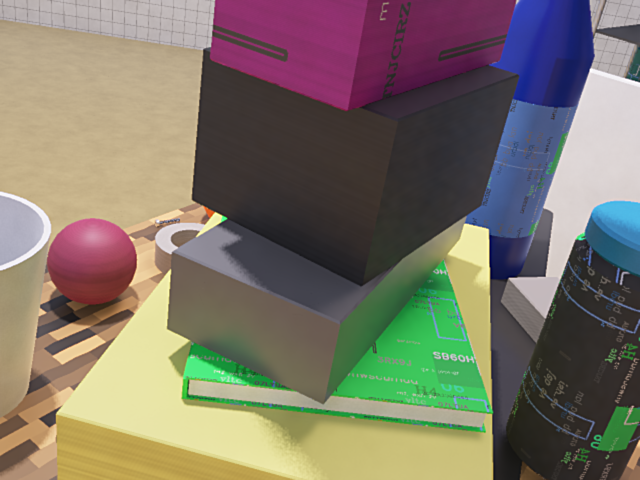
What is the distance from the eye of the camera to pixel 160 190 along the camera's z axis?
206.9cm

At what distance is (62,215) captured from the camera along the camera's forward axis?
1857 mm

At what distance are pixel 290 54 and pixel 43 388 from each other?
257mm

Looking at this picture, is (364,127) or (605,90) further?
(605,90)

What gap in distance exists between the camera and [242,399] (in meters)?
0.291

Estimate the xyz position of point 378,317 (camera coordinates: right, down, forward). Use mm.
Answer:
(25, 33, 310)

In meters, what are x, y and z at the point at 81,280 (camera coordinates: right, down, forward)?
(-0.149, 0.025, 0.449)

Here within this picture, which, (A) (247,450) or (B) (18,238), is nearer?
(A) (247,450)

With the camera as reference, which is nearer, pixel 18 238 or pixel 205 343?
pixel 205 343

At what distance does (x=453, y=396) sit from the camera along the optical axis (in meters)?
0.298

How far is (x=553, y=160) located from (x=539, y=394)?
22.8 centimetres

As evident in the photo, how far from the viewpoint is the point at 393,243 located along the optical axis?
0.293 metres

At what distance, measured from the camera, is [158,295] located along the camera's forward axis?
347 mm

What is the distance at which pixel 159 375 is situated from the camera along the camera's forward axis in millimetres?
298

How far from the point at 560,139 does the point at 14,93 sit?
7.917 ft

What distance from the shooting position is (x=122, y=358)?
30.3 cm

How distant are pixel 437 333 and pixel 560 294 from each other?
0.269 ft

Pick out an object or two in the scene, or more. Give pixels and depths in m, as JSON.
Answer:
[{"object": "ball", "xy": [92, 261], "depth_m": 0.448}]
